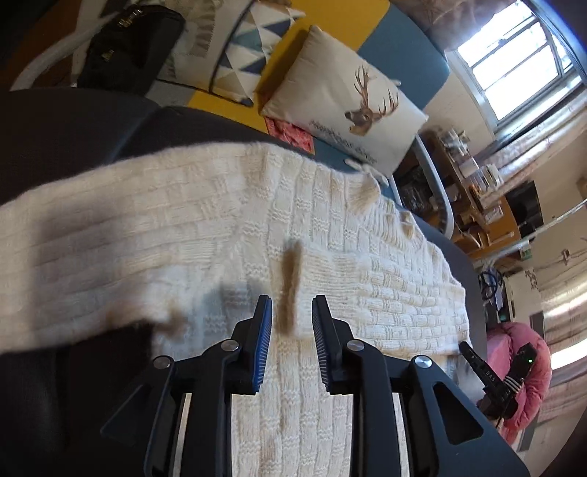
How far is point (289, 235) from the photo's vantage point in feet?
0.600

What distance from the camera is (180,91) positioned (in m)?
0.438

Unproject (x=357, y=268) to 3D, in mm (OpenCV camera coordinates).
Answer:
(64, 23, 203)

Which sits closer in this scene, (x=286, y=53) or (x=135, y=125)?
(x=135, y=125)

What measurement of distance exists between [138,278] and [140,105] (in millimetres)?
198

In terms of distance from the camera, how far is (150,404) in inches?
1.73

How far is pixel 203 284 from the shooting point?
130 mm

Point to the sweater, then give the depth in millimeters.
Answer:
[294, 282], 163 millimeters

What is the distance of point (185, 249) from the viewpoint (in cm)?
13.2

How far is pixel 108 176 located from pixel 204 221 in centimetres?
8.4

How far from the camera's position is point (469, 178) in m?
0.962

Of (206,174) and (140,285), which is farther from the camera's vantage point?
(206,174)

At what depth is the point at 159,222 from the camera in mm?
128

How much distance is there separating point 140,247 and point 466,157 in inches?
57.75

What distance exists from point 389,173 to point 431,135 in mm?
645

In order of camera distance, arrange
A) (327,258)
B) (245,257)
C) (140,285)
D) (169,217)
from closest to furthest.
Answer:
(140,285) → (169,217) → (245,257) → (327,258)

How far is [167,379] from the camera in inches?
2.21

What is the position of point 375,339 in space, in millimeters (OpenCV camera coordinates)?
(79, 88, 183)
